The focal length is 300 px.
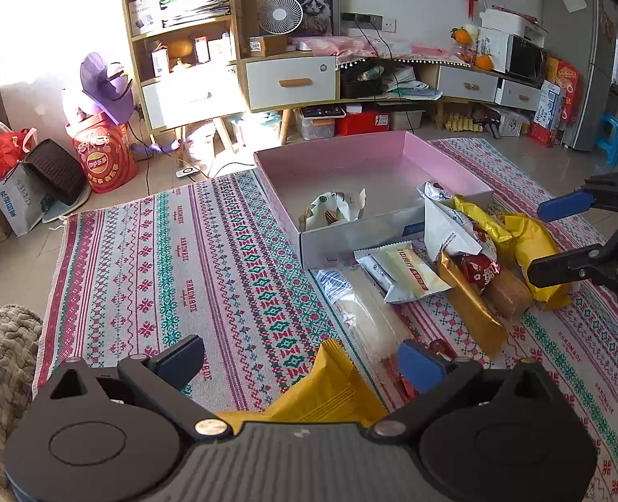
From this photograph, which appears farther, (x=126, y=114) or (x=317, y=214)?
(x=126, y=114)

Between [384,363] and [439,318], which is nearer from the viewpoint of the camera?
[384,363]

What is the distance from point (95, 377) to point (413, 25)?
1831mm

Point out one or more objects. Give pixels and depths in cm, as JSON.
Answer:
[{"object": "patterned cloth", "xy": [167, 256], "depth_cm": 30.5}, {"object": "gold bar", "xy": [469, 308], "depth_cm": 21.8}, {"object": "white snack packet", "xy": [335, 209], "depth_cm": 29.6}, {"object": "yellow packet", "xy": [330, 390], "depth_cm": 16.5}, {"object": "wooden cabinet", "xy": [290, 81], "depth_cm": 105.2}, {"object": "pink open box", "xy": [445, 160], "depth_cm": 38.4}]

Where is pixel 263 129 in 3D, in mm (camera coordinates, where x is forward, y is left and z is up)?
(1226, 194, 526)

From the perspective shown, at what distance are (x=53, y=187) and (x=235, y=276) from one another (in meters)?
1.195

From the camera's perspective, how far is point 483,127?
5.012ft

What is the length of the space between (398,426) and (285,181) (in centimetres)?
37.9

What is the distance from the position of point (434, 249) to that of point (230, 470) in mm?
268

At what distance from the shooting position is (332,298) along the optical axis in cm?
25.3

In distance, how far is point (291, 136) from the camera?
4.264 ft

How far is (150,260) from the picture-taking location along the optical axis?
0.305 meters

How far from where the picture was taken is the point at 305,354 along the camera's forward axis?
22.5 cm

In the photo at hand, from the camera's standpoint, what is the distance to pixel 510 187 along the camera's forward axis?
1.377ft

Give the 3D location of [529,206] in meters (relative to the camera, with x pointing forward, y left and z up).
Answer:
(0.379, -0.343, 0.075)

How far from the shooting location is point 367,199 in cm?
37.9

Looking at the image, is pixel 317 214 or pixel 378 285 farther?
pixel 317 214

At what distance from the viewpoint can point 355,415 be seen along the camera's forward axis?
0.521 ft
